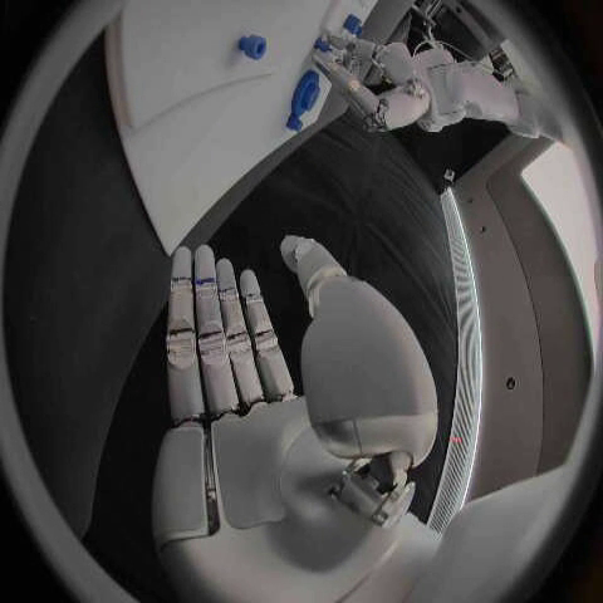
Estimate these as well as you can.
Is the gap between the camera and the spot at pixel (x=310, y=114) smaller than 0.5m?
yes
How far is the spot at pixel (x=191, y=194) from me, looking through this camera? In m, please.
0.129m
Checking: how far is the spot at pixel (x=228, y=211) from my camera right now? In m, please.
0.245m
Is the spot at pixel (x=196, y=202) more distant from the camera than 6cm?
yes
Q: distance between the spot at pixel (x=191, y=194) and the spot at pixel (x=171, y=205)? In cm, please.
2.4cm
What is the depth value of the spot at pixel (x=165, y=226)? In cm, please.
11.8cm
